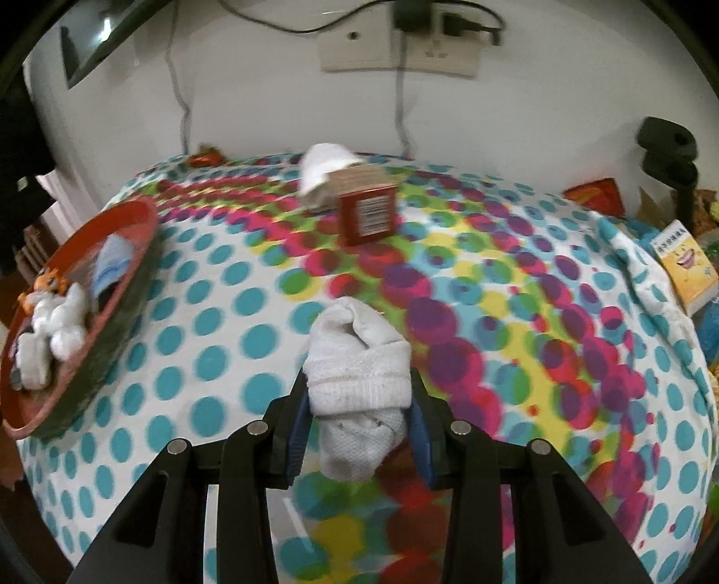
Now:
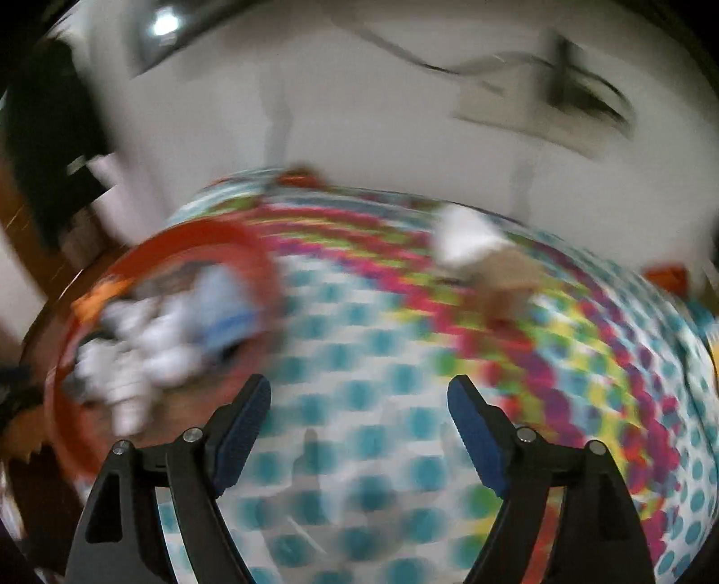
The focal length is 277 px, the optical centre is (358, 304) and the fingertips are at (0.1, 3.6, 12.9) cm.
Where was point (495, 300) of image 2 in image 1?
[345, 216]
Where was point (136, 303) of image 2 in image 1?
[59, 295]
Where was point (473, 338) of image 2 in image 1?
[329, 257]
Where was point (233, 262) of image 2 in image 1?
[132, 237]
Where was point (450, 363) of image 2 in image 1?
[301, 282]
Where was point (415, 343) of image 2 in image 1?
[268, 268]
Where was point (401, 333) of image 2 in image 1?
[257, 262]
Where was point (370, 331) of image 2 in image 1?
[230, 265]
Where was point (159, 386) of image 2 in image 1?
[57, 359]
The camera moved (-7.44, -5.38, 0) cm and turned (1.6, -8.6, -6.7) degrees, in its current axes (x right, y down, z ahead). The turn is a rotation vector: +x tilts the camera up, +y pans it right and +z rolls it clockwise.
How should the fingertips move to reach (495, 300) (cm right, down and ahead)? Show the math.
Same point in image 1: (345, 216)
Lens distortion: too large to triangulate
Depth by eye ≈ 17.7 cm
Right of the camera ≈ 9.6 cm
Down from the camera ≈ -0.3 cm
Offset = (right, down, depth) - fingertips = (9.6, -0.3, 17.7) - (0.1, 3.6, 12.9) = (9.5, -3.9, 4.8) cm
Is that point where the fingertips would close? no
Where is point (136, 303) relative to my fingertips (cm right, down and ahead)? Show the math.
Same point in image 1: (59, 295)
Lens distortion: too large to triangulate
Depth by eye ≈ 21.3 cm
Right of the camera ≈ -22.3 cm
Down from the camera ≈ -0.2 cm
Offset = (right, down, depth) - fingertips = (-22.3, -0.2, 21.3) - (0.1, 3.6, 12.9) = (-22.4, -3.8, 8.4) cm
Is that point where the fingertips would close? no
